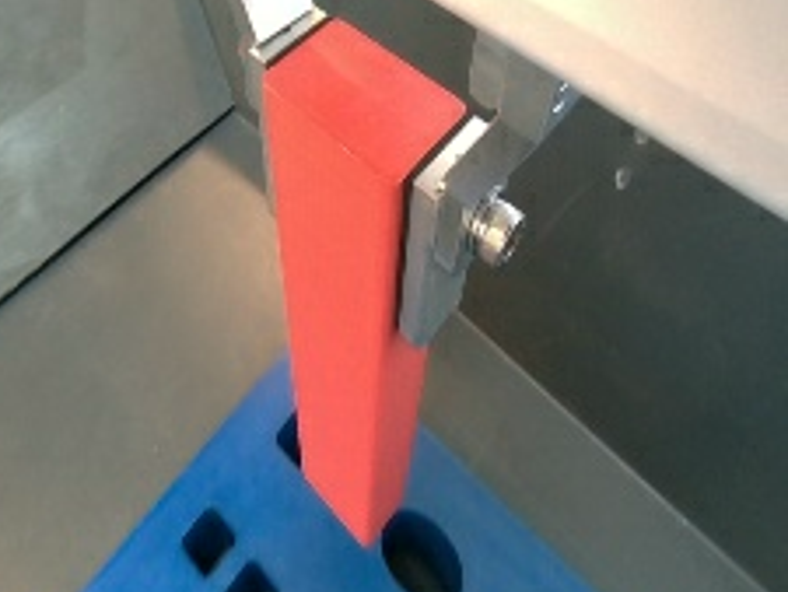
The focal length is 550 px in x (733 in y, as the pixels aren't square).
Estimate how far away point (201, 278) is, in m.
0.420
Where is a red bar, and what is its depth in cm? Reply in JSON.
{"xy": [348, 124], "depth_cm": 11.0}
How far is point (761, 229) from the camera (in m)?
0.241
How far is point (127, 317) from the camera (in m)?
0.408
